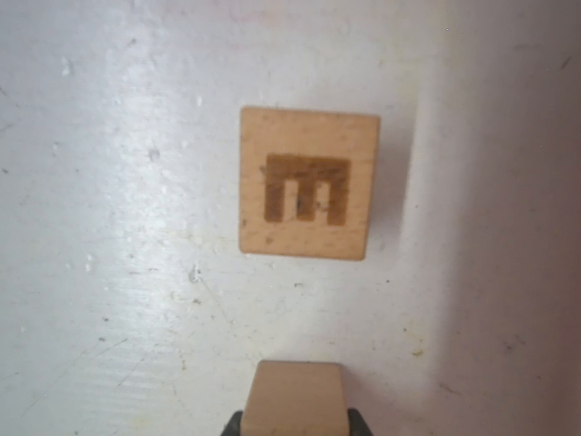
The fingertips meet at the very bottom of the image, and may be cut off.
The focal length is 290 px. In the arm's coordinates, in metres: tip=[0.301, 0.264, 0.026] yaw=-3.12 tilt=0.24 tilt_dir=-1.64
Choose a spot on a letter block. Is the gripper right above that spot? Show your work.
Letter block: pixel (293, 424)
Spot straight below the gripper: (301, 426)
Gap right in the picture ≈ -0.003 m
Gap up in the picture ≈ 0.013 m
Picture right, in the arm's axes = (cos(yaw), sin(yaw)) = (cos(-3.12), sin(-3.12)) = (-1.000, -0.022)
Picture up, in the arm's axes = (-sin(yaw), cos(yaw)) = (0.022, -1.000)
Move = gap right × picture right + gap up × picture up = -0.003 × (-1.000, -0.022) + 0.013 × (0.022, -1.000) = (0.003, -0.013) m
New position = tip + move = (0.301, 0.264) + (0.003, -0.013) = (0.304, 0.251) m
Distance to move = √(0.003² + (-0.013)²) = 0.013 m
Lined up (within 0.02 m)? 0.013 < 0.02, so yes
